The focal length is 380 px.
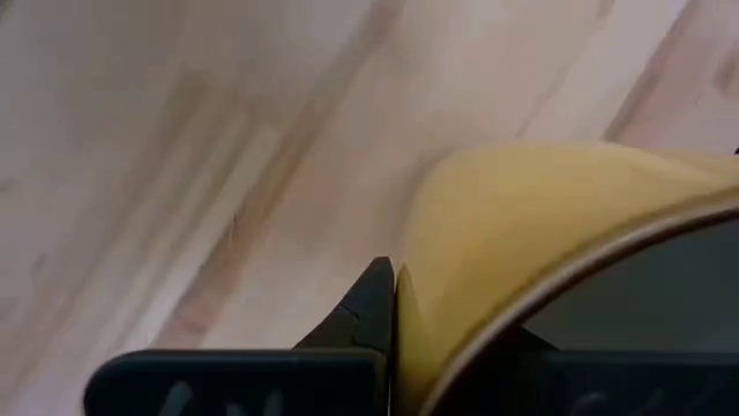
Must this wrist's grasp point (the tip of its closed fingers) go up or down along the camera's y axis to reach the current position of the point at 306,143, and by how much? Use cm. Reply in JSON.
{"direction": "up", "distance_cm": 4.5}

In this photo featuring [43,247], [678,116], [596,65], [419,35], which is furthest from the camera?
[678,116]

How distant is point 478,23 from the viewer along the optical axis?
0.158 m

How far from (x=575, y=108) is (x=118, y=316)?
21.7 centimetres

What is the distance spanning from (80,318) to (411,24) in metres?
0.166

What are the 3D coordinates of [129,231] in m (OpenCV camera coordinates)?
(-0.086, 0.007, 0.132)

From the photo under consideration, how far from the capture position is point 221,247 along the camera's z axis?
14.3 cm

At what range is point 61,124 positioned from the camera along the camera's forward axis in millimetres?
120

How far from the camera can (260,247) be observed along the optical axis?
147 mm

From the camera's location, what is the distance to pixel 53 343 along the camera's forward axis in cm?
13.1

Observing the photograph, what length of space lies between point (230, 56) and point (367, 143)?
0.060 m

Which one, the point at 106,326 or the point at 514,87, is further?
the point at 514,87

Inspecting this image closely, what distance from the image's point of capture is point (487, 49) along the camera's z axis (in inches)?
6.37

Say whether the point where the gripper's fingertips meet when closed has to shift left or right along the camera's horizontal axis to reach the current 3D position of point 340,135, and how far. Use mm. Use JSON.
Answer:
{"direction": "left", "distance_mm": 23}

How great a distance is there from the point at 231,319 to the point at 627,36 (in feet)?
0.746

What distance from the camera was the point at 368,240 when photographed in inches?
6.35

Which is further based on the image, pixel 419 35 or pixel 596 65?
pixel 596 65

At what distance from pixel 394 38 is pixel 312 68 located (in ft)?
0.117

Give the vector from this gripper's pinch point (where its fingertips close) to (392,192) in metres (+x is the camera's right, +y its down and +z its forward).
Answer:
(-0.002, -0.027, 0.051)

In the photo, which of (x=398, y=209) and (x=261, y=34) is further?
(x=398, y=209)

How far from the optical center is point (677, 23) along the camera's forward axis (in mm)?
192

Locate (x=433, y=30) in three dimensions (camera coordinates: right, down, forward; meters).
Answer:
(0.025, -0.074, 0.153)

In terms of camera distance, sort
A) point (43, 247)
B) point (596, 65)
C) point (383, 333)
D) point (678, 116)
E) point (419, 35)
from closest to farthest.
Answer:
point (383, 333) → point (43, 247) → point (419, 35) → point (596, 65) → point (678, 116)

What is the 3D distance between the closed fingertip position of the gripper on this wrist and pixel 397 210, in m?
0.057

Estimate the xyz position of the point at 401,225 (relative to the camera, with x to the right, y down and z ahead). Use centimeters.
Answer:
(1.3, 0.6, 16.4)

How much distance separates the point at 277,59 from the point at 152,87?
1.71 inches

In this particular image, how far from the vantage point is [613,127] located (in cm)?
19.2
